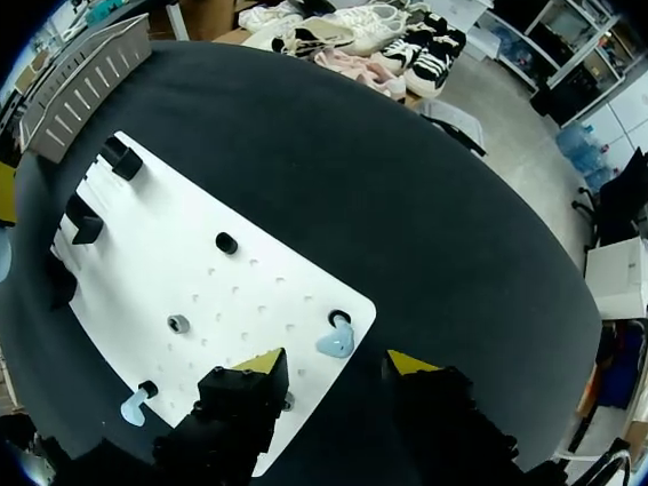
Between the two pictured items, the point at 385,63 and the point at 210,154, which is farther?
the point at 385,63

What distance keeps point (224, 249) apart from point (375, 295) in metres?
0.10

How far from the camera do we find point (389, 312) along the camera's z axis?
148 mm

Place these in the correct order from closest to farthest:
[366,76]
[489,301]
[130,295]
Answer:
[130,295] < [489,301] < [366,76]

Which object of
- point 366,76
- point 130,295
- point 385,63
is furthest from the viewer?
point 385,63

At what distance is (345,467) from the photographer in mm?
118

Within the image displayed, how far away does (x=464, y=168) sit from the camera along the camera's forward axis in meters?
0.18

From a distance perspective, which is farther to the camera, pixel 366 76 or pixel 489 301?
pixel 366 76

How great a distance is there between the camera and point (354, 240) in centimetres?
15.8

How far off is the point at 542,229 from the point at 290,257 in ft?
0.84

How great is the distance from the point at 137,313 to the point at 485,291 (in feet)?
0.86

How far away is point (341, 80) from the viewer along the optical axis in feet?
0.65

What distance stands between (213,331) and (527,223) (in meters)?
0.29

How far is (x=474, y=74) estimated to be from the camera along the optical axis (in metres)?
1.41

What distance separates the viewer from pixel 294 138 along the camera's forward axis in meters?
0.17

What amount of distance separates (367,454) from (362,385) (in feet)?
0.20

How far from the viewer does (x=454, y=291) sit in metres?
0.15

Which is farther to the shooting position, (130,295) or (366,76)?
(366,76)

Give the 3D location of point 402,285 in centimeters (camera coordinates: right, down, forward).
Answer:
(5.3, 2.8, 15.3)

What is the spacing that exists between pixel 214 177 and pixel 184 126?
0.242 ft

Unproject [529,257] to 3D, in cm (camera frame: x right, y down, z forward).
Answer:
(19.6, 1.0, 16.9)

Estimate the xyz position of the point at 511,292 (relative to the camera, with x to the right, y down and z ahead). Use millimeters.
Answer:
(161, 39, 159)

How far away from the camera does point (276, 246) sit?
0.14 m
